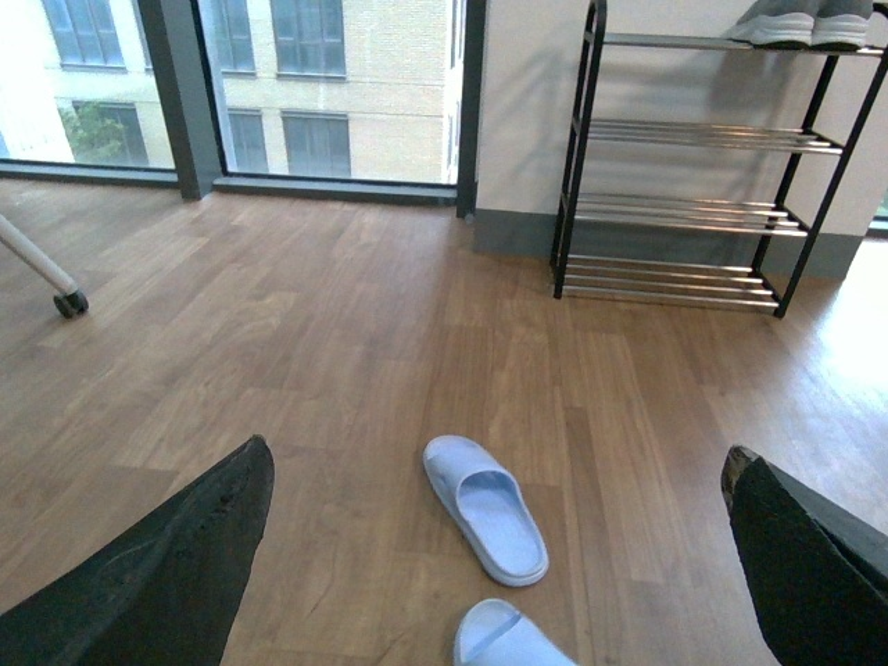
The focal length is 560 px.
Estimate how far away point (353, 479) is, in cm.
76.0
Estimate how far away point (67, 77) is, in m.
1.96
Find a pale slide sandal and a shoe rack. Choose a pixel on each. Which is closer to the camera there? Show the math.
Pale slide sandal: at (479, 493), depth ≈ 71.4 cm
Shoe rack: at (708, 285), depth ≈ 131.8 cm
Depths: 71.4 < 131.8
Closer to the camera: pale slide sandal
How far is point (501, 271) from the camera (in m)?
1.37
